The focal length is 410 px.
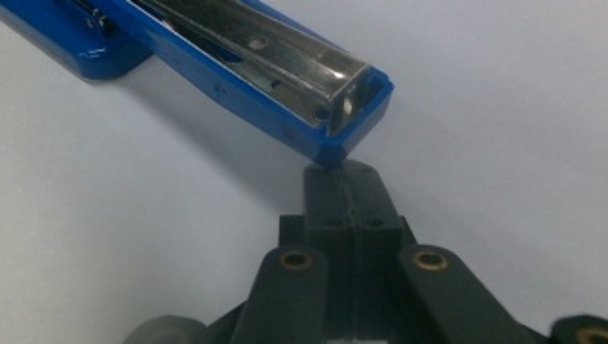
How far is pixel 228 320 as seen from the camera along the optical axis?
0.063 meters

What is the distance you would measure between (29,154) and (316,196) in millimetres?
92

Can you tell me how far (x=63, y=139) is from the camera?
12.4 cm

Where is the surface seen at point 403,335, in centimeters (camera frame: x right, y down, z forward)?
(1.7, 2.7, 6.9)

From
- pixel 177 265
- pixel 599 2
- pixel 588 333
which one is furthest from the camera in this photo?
pixel 599 2

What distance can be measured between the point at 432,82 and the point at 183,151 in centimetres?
8.5

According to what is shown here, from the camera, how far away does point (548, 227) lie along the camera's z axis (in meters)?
0.115

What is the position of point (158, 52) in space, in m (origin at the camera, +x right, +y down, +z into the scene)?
(-0.040, -0.033, 0.114)

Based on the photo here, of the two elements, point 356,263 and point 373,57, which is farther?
point 373,57

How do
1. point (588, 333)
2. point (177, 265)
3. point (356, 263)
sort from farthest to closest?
point (177, 265) → point (356, 263) → point (588, 333)

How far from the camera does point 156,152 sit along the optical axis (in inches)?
4.83

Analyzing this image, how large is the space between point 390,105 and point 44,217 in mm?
107

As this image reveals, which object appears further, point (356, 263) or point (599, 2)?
point (599, 2)

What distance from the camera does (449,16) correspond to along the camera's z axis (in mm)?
156

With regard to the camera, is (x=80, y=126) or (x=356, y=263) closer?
(x=356, y=263)

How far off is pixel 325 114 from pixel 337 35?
0.070 meters

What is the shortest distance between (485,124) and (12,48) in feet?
0.530

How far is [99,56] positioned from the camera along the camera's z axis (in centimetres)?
12.8

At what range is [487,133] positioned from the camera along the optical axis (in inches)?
5.12

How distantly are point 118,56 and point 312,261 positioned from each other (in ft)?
0.332

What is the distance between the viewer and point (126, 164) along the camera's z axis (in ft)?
0.395

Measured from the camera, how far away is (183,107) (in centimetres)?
13.1

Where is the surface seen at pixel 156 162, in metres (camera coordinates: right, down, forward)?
(-0.043, -0.003, 0.121)
